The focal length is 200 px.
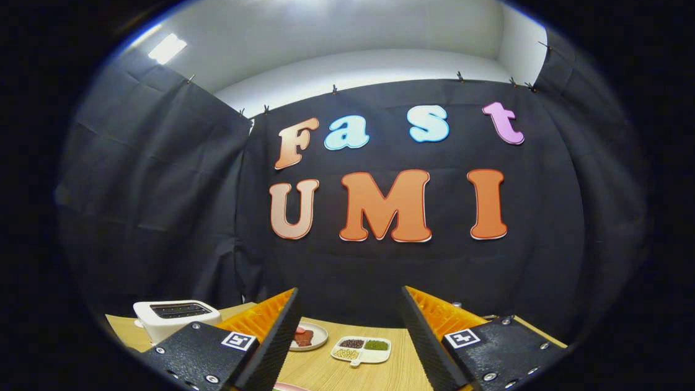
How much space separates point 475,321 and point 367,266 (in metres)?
0.741

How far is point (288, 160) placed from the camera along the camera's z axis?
1.113 metres

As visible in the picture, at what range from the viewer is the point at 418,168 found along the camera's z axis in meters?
0.799

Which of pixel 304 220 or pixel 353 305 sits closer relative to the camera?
pixel 353 305

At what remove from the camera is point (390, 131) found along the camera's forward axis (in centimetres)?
90.3

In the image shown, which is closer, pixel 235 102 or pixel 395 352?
pixel 395 352

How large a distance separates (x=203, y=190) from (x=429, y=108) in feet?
4.349

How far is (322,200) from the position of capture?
37.10 inches

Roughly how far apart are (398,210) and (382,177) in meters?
0.180

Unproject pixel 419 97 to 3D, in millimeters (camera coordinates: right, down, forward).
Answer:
(365, -589, 896)

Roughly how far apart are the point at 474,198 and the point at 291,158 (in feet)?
3.113

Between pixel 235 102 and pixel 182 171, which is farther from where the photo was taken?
pixel 235 102

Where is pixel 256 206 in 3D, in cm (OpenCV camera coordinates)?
(-54.6, 7.0, 113.5)

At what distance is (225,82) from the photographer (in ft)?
6.329

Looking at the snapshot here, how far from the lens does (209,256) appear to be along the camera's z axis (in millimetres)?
924

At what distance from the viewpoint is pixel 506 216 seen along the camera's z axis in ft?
1.976

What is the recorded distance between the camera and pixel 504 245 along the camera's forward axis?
1.887ft
